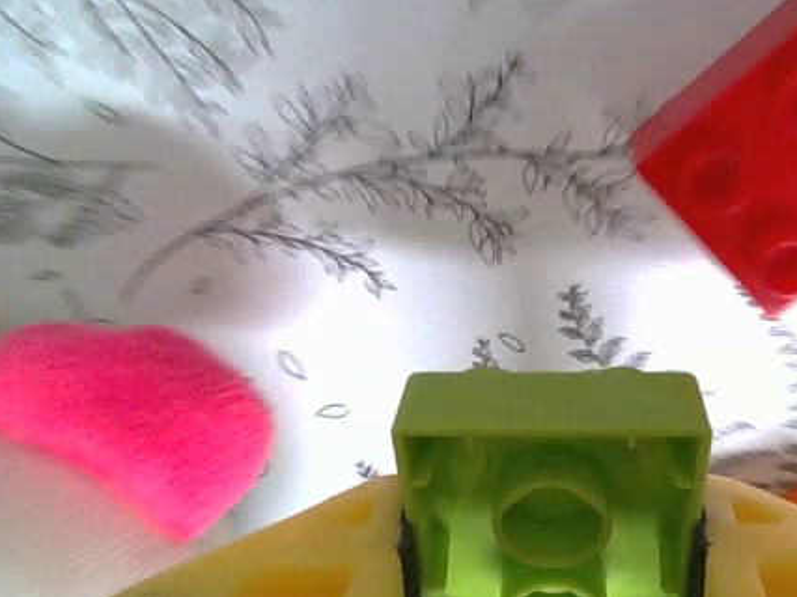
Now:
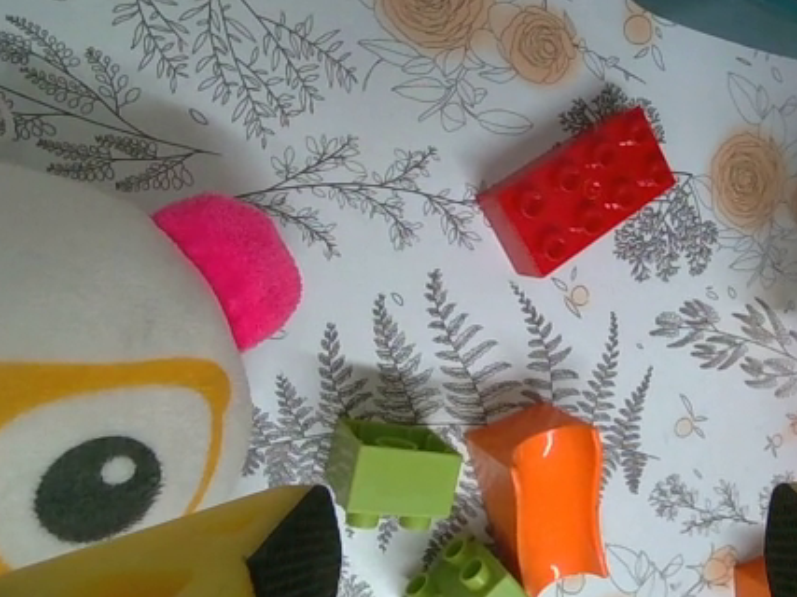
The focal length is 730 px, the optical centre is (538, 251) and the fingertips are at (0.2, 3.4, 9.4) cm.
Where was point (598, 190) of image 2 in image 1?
out of view
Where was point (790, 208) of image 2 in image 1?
out of view
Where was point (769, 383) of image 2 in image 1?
out of view
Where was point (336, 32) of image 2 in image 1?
out of view
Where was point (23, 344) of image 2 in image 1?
out of view
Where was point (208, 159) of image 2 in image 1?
[145, 177]
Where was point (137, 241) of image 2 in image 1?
out of view
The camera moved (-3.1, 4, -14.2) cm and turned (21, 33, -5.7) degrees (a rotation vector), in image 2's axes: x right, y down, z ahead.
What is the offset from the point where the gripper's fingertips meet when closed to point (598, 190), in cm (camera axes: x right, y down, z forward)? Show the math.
Same point in image 1: out of view, so can't triangulate
Depth by eye ≈ 24.4 cm
Right of the camera = (x - centre x) * depth / focal length = (598 - 538) * 24.4 / 730 = 2.0 cm
Down from the camera = (y - centre y) * depth / focal length = (190 - 251) * 24.4 / 730 = -2.0 cm
From the fingertips = (right, down, depth) - fingertips = (2.0, -2.0, 24.4) - (0.2, 3.4, 9.4) = (1.8, -5.4, 15.0) cm
Would the fingertips close on that exact spot? no
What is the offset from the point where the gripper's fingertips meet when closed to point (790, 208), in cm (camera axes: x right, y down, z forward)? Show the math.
Same point in image 1: out of view, so can't triangulate
Depth by eye ≈ 31.2 cm
Right of the camera = (x - centre x) * depth / focal length = (790 - 538) * 31.2 / 730 = 10.8 cm
Down from the camera = (y - centre y) * depth / focal length = (208 - 251) * 31.2 / 730 = -1.8 cm
From the fingertips = (right, down, depth) - fingertips = (10.8, -1.8, 31.2) - (0.2, 3.4, 9.4) = (10.6, -5.2, 21.8) cm
Would the fingertips close on that exact spot? no
